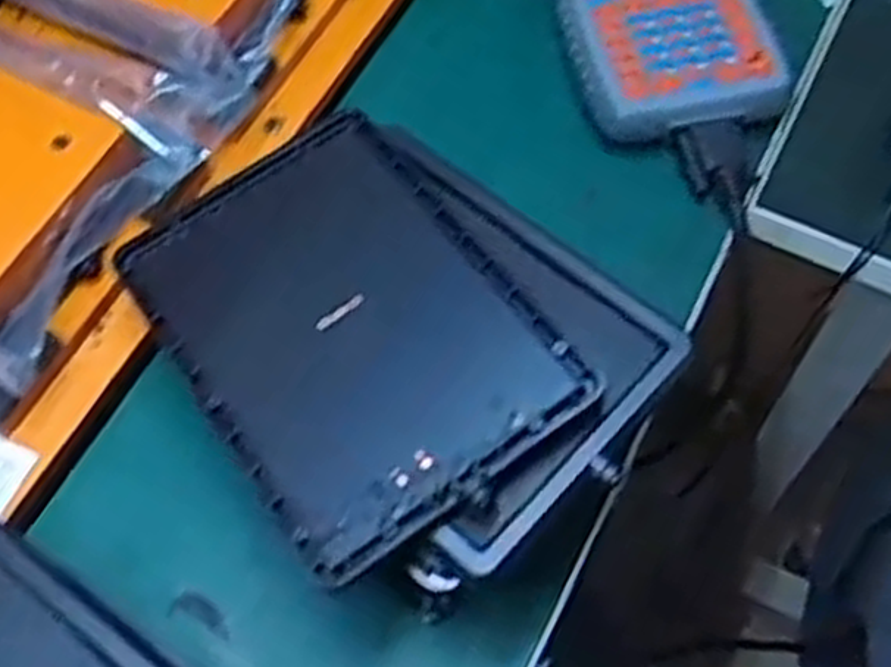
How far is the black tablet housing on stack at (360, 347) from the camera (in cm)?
40.8
